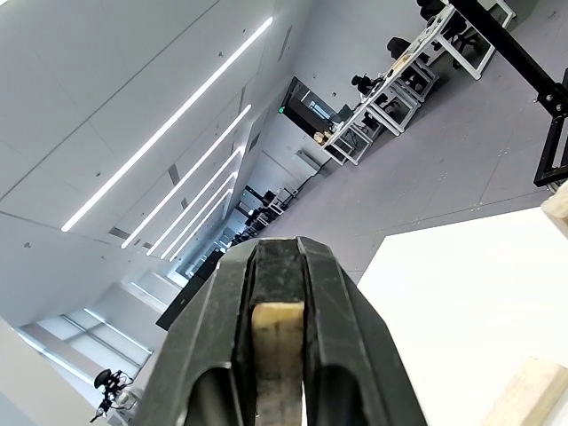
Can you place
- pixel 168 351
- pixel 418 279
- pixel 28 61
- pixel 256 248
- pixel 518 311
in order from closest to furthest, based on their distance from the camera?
1. pixel 168 351
2. pixel 256 248
3. pixel 518 311
4. pixel 418 279
5. pixel 28 61

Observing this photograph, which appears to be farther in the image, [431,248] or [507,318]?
[431,248]

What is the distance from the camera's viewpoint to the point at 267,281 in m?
0.069

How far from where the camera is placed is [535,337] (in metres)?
0.312

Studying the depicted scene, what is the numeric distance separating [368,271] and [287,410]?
0.713 m

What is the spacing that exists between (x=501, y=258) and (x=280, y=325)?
19.39 inches

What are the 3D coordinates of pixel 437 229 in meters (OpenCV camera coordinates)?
(0.348, -0.004, 0.600)

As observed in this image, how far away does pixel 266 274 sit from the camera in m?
0.072

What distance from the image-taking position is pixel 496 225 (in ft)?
1.533

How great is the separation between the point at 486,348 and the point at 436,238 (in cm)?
27.6

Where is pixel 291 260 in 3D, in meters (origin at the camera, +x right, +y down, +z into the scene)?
(0.003, 0.008, 0.077)

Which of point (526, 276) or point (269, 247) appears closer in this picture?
point (269, 247)

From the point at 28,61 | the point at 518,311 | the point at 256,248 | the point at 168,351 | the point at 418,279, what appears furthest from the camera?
the point at 28,61

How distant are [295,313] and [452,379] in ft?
1.381

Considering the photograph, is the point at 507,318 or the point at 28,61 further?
the point at 28,61

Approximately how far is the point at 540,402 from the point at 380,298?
0.365m

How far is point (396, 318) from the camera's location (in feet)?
1.755

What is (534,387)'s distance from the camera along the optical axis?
0.867ft

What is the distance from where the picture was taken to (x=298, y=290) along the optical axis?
0.067 m

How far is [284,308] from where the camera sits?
2.46 inches

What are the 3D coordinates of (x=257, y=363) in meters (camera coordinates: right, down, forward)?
(-0.006, 0.033, 0.067)

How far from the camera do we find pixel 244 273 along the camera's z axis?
2.75 inches

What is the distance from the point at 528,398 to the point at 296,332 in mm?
344
